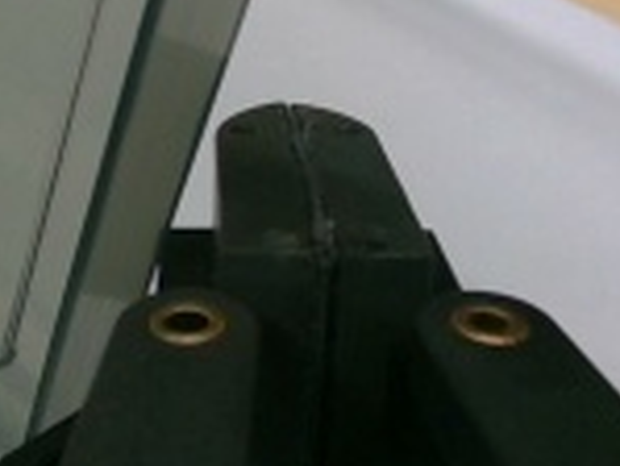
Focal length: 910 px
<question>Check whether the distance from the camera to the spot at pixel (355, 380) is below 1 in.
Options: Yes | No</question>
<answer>No</answer>
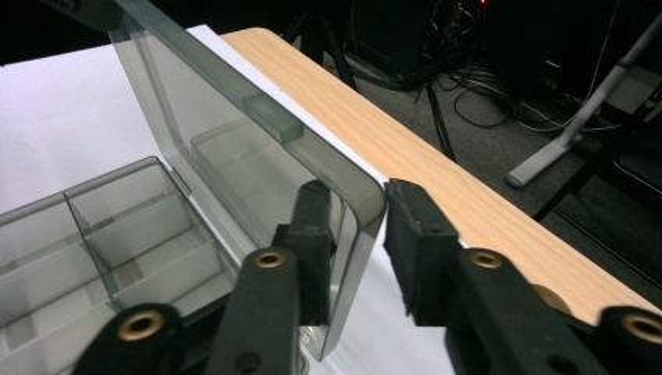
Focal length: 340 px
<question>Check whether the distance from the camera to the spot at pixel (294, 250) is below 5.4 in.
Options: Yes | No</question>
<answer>Yes</answer>
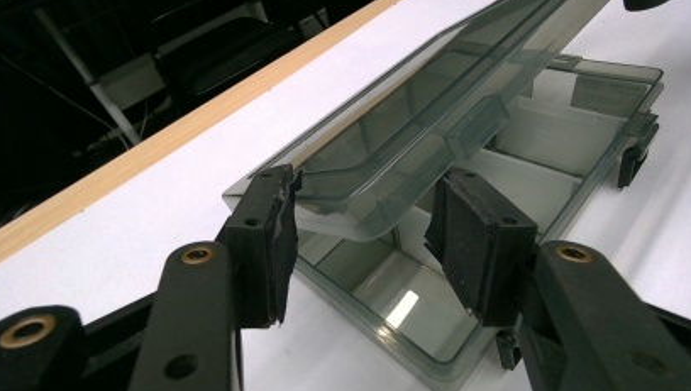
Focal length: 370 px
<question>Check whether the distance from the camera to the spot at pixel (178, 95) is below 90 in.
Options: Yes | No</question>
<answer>Yes</answer>
